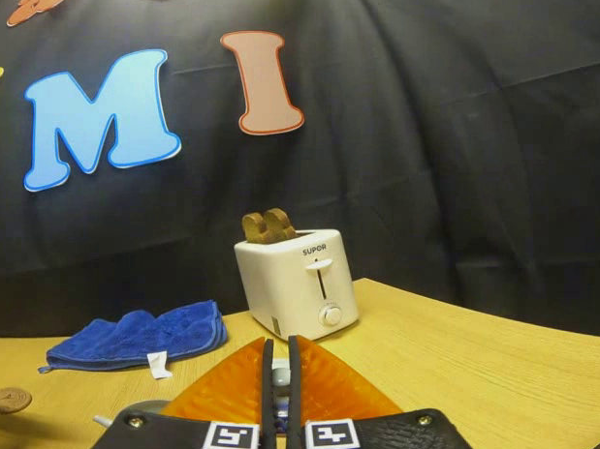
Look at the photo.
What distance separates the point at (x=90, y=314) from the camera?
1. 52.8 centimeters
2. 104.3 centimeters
1.
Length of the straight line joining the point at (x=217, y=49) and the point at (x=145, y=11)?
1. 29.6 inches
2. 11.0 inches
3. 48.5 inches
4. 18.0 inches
2.
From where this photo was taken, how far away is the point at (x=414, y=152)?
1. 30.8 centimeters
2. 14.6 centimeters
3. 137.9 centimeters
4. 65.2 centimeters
4.
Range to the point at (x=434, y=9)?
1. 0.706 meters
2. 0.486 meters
2.
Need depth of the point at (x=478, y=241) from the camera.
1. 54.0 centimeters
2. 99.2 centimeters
1.
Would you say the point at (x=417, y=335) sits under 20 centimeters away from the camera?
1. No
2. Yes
1.
